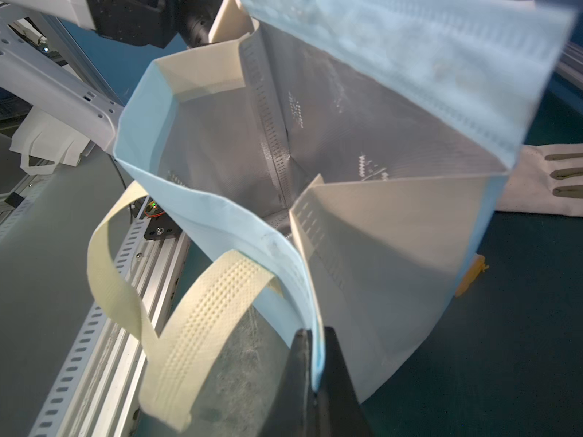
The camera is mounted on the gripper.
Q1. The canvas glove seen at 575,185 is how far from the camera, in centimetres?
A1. 32.6 cm

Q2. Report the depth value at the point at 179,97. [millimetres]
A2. 201 mm

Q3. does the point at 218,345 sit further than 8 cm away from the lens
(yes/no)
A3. Yes

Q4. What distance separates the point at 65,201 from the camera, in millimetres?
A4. 633 mm

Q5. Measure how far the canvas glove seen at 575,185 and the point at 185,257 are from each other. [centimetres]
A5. 61.3 cm

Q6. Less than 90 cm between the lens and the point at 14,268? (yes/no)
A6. Yes

